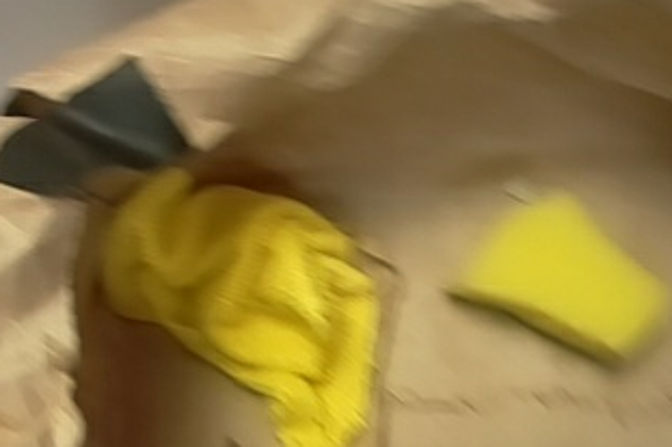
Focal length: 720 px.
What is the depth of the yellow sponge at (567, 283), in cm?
22.2
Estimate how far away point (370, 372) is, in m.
0.230
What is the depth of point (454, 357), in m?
0.235
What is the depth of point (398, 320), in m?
0.238
